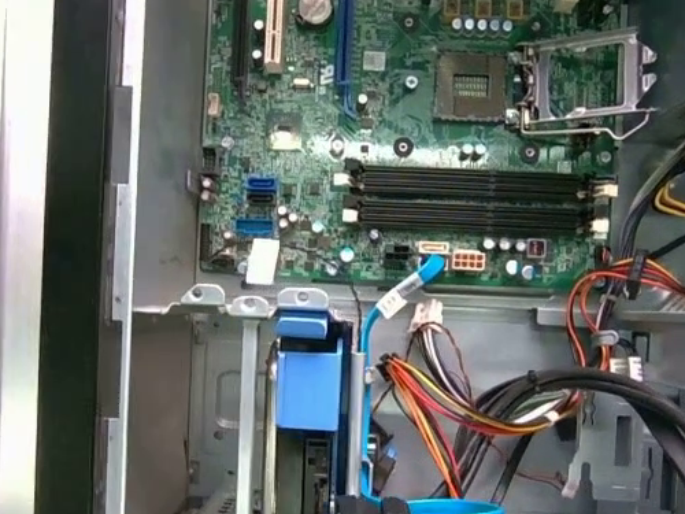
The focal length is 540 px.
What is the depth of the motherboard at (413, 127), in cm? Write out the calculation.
True span ~ 24.5 cm
Edges: (204, 120), (613, 134)
Span in pixels = sqrt((613 - 204)**2 + (134 - 120)**2) = 409 px
Distance from the camera = focal length * true span / span in pixels = 540 * 24.5 / 409 = 32.3 cm
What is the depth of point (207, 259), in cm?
32.4
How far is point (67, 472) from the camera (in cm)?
17.2
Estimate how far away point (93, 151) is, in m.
0.171
